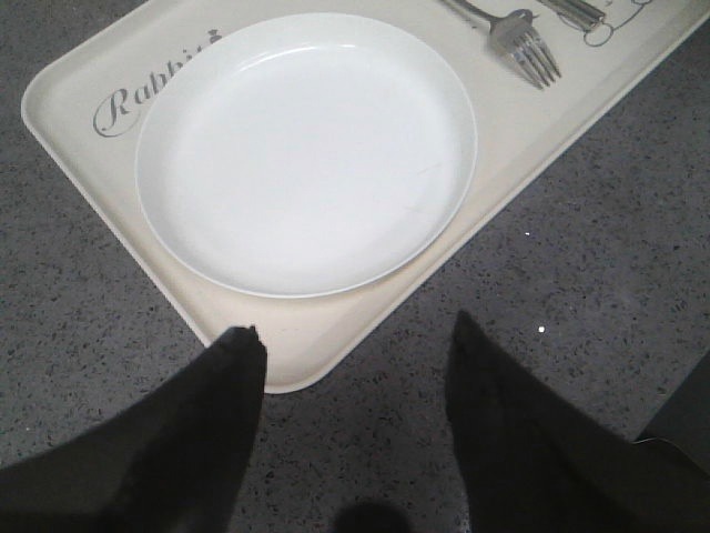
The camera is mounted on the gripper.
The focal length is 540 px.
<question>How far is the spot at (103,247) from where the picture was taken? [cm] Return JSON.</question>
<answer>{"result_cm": 29.9}</answer>
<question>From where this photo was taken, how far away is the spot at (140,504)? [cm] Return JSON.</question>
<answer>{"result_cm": 6.8}</answer>
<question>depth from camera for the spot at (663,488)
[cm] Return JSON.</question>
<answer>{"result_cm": 6.5}</answer>
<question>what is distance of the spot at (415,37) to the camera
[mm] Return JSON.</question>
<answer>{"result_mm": 317}</answer>
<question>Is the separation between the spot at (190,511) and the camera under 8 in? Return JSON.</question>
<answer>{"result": true}</answer>
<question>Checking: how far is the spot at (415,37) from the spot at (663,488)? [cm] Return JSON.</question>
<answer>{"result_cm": 29.2}</answer>
